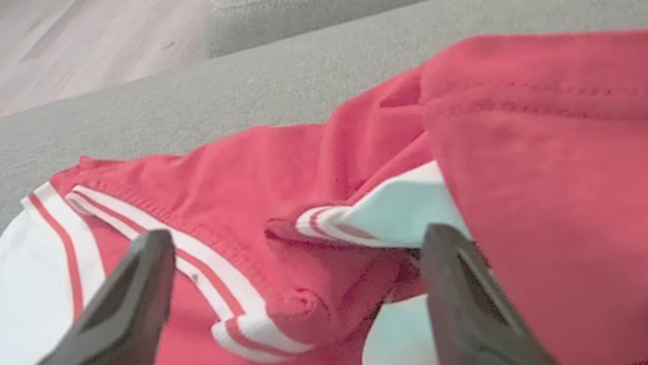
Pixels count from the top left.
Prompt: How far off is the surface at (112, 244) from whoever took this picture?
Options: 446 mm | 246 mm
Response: 246 mm

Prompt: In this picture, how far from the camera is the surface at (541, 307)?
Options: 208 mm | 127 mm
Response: 127 mm

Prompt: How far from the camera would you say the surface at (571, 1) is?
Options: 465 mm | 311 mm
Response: 311 mm

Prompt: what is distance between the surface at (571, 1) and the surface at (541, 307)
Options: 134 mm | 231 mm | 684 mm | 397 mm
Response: 231 mm

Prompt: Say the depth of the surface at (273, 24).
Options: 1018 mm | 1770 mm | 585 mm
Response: 585 mm

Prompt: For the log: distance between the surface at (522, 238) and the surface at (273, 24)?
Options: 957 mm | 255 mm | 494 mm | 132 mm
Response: 494 mm

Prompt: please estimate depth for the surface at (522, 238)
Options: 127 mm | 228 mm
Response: 127 mm

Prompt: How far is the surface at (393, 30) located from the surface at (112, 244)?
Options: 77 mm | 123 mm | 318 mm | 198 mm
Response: 198 mm

